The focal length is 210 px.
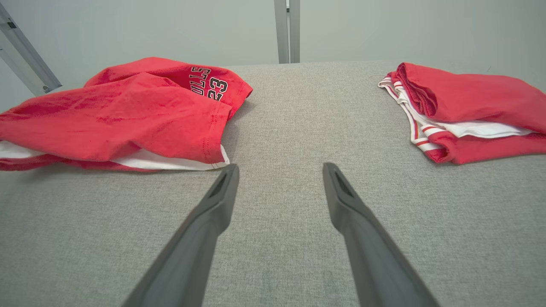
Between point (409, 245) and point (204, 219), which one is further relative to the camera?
point (409, 245)

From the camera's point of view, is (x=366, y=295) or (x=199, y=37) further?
(x=199, y=37)

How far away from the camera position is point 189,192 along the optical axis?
0.222 metres

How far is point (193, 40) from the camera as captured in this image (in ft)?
2.356

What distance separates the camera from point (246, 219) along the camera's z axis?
19.7 cm

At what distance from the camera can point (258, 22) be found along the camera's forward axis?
2.181 ft

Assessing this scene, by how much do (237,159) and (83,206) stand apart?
0.178 m

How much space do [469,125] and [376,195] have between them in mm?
140

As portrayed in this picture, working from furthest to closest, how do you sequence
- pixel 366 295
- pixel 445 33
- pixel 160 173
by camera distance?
pixel 445 33 → pixel 160 173 → pixel 366 295

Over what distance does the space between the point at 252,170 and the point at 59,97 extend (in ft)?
0.898

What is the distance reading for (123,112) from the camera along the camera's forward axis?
0.876ft

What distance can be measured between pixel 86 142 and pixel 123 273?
0.168 meters

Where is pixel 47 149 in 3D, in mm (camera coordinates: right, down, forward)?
(-266, -4, 235)

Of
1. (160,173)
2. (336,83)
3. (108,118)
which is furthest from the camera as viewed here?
(336,83)

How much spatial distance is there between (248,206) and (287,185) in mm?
45

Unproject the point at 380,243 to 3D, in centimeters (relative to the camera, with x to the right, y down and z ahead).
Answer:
(3.4, 2.9, 6.7)

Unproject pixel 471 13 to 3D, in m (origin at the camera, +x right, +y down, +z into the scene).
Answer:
(0.577, -0.405, 0.576)

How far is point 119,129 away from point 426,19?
82.2 cm

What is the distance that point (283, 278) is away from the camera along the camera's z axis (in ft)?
0.550

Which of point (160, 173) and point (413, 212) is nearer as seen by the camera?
point (413, 212)

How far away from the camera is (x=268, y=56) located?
73.3 cm

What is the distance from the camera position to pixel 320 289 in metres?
0.161

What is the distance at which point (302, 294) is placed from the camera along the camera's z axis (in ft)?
0.527
